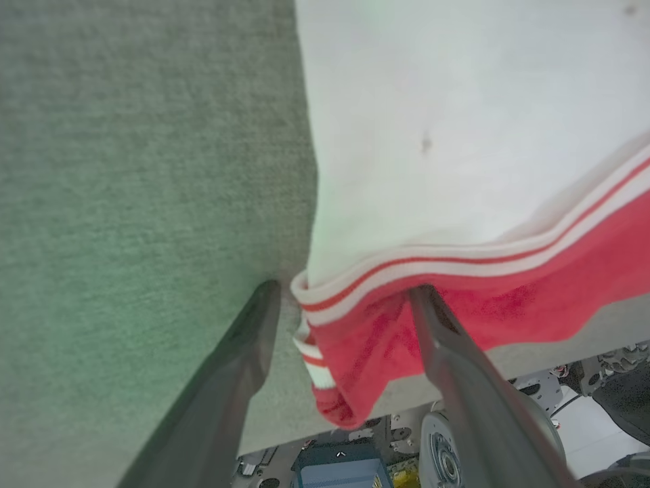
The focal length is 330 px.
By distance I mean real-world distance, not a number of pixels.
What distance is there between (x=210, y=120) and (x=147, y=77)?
0.047 ft

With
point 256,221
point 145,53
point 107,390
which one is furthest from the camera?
point 107,390

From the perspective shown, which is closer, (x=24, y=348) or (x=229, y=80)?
(x=229, y=80)

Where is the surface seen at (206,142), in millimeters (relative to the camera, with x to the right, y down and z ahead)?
(-27, -23, 76)

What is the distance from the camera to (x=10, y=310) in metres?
0.090

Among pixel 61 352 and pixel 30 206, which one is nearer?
pixel 30 206

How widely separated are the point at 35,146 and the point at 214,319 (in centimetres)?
5.9

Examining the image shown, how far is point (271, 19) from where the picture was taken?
0.066 m

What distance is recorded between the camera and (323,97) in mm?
74

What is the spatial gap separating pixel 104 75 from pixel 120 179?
0.022 metres

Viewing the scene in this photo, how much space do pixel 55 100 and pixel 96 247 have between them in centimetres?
3.4

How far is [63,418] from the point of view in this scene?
0.113m

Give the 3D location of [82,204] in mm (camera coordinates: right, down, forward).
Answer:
(-56, -9, 79)

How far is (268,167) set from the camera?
3.16 inches

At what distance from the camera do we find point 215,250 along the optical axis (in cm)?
8.9

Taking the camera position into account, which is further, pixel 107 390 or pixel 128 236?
pixel 107 390

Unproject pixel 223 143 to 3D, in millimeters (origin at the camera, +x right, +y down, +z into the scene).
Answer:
(-23, -23, 76)

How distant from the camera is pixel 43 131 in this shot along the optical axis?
7.1 cm

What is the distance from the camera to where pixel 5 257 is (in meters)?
0.083

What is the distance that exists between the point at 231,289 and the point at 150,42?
61mm

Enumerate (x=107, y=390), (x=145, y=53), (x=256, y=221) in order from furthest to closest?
(x=107, y=390)
(x=256, y=221)
(x=145, y=53)

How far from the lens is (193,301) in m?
0.096
